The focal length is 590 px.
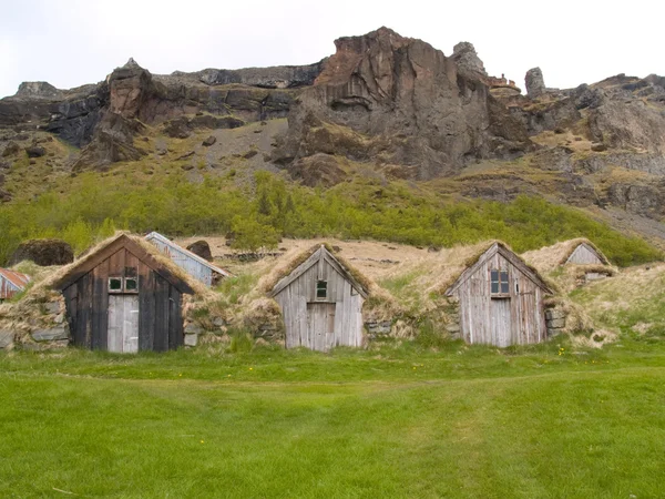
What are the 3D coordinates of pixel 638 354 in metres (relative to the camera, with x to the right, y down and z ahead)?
(11.10, 3.79, 21.45)

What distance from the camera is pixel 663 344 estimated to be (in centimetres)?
2330

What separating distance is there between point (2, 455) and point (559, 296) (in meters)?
21.7

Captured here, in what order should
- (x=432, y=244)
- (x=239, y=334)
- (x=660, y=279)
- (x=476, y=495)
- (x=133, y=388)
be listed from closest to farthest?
1. (x=476, y=495)
2. (x=133, y=388)
3. (x=239, y=334)
4. (x=660, y=279)
5. (x=432, y=244)

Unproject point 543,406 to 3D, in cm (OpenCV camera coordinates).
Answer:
(401, 298, 1125)

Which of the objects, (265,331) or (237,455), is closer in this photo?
(237,455)

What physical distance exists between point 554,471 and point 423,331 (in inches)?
588

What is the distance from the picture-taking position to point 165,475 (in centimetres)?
812

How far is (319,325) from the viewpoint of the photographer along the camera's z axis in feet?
76.8

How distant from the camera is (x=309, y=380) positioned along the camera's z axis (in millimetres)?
17719

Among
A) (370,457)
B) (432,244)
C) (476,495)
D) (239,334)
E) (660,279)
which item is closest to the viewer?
(476,495)

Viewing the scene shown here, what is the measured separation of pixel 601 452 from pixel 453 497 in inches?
102

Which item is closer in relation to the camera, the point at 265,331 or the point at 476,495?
the point at 476,495

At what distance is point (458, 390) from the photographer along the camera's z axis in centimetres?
1326

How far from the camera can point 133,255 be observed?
72.0 ft

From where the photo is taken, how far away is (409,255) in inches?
2785

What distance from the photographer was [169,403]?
484 inches

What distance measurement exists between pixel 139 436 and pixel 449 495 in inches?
199

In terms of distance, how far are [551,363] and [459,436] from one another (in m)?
11.8

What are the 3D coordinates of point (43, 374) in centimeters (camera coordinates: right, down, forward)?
(-761, 329, 1561)

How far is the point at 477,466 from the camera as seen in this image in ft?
28.7

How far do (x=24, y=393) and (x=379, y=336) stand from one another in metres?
14.1

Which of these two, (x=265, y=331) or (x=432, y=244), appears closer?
(x=265, y=331)
